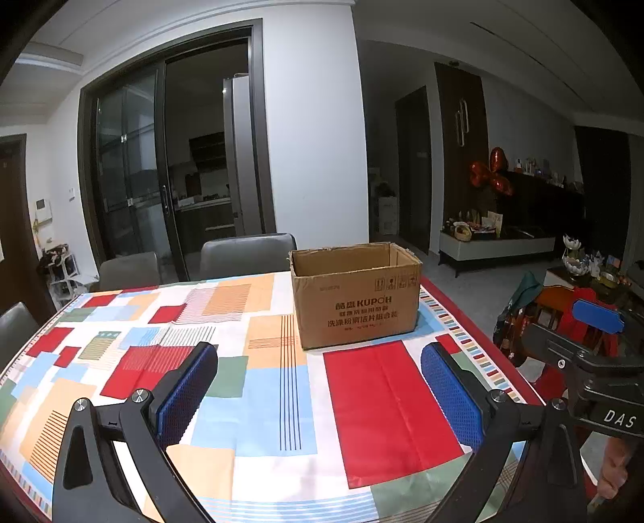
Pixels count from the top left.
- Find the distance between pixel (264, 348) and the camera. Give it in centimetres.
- Close to 47.3 cm.
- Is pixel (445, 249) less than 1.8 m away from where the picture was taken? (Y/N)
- N
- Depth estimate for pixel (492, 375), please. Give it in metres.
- That's 0.333 m.
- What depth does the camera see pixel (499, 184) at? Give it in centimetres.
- Close to 196.9 cm.
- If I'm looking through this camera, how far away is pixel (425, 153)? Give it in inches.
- About 100.4 in from the camera.
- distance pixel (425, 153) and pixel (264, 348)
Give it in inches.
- roughly 117.3 in
